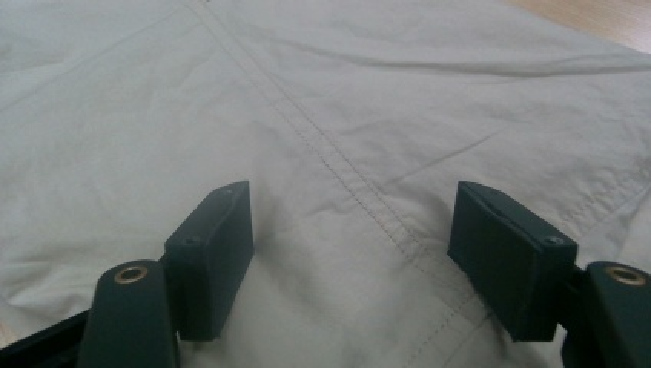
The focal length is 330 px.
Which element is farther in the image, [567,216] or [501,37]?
[501,37]

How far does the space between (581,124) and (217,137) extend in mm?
144

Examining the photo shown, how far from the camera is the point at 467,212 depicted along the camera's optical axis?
82 mm

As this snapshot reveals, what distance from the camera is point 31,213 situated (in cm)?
11.0

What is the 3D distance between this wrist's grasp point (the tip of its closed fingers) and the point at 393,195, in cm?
1.5

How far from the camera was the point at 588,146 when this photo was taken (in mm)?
126

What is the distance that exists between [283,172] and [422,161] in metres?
0.050

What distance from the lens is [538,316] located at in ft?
0.208

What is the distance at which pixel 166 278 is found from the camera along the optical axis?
6.1 centimetres

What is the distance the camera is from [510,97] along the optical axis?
13.9 cm

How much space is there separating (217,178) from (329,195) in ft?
0.133

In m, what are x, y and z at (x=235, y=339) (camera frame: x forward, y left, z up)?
(0.081, 0.022, -0.038)

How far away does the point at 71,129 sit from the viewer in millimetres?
127

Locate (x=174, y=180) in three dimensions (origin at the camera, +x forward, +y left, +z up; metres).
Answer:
(0.119, 0.054, 0.001)

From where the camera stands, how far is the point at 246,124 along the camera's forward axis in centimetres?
13.0

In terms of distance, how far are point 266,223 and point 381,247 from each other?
3.6 centimetres

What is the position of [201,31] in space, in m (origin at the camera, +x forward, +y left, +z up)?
(0.154, 0.057, 0.071)

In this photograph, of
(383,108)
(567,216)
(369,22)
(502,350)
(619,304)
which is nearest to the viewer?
(619,304)

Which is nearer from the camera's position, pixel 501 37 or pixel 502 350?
pixel 502 350

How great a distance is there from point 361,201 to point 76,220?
0.095m

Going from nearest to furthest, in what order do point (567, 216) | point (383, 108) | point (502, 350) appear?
point (502, 350) → point (567, 216) → point (383, 108)

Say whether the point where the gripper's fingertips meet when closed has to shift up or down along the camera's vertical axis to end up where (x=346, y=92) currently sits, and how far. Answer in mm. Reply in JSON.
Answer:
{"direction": "up", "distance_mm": 44}

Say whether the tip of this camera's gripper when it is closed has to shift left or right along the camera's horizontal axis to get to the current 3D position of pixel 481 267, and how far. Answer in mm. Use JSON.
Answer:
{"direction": "right", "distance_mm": 27}

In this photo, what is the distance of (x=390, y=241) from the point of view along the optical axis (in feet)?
0.334

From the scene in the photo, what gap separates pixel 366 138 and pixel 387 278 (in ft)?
0.174

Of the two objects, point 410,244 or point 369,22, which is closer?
point 410,244

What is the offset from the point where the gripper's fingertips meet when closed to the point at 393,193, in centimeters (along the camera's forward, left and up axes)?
(0.2, -1.5, 0.3)
